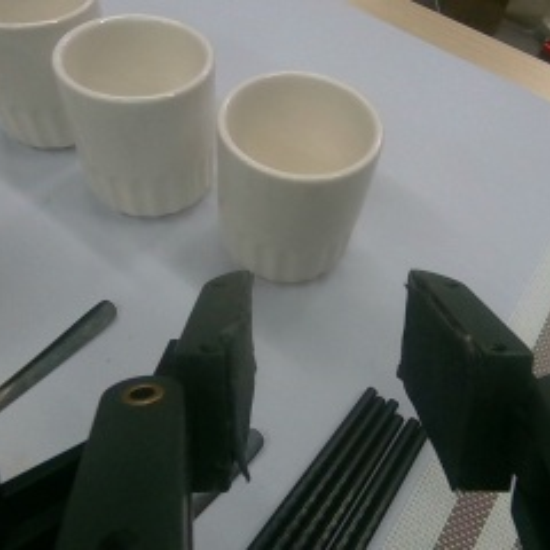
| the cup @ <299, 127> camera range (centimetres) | 21.5 |
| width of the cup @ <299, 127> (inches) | 2.2 |
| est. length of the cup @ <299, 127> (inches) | 3.3 |
